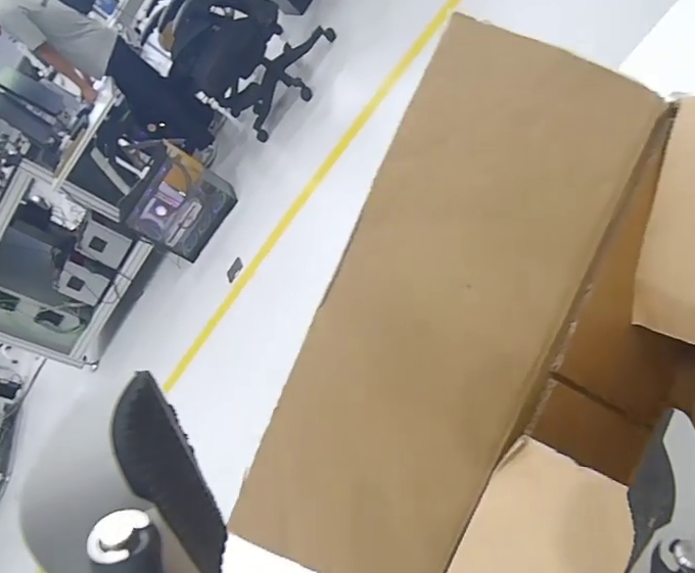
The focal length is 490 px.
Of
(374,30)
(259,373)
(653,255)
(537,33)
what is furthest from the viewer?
(374,30)

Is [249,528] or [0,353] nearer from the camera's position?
[249,528]

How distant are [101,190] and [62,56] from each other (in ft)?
3.044

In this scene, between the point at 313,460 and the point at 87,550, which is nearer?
the point at 87,550

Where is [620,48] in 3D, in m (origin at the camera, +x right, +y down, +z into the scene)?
(0.744, -0.654, 1.370)

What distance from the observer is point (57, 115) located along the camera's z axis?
10.091 feet

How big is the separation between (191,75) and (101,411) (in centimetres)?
325.8

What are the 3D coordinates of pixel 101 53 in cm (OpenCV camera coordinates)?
(-142.2, -133.7, 327.5)

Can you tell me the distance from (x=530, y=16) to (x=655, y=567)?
6.547ft

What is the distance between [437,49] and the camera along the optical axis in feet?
0.893

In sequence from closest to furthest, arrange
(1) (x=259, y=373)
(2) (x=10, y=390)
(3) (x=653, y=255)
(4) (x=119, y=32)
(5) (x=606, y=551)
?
(5) (x=606, y=551) → (3) (x=653, y=255) → (1) (x=259, y=373) → (4) (x=119, y=32) → (2) (x=10, y=390)

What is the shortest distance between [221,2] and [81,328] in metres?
2.128

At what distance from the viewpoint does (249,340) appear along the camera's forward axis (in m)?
2.122

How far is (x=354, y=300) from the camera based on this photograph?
0.887ft

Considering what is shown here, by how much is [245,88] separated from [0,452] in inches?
144.16

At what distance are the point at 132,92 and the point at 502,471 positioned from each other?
365.6 cm

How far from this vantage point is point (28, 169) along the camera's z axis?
9.629 feet

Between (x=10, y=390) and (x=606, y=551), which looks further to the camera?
(x=10, y=390)

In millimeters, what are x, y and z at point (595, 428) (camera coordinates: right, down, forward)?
(150, 83, 271)

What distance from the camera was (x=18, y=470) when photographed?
3.873 metres

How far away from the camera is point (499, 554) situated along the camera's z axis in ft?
0.704

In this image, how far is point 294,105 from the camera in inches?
112.80

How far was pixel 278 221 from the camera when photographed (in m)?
2.403
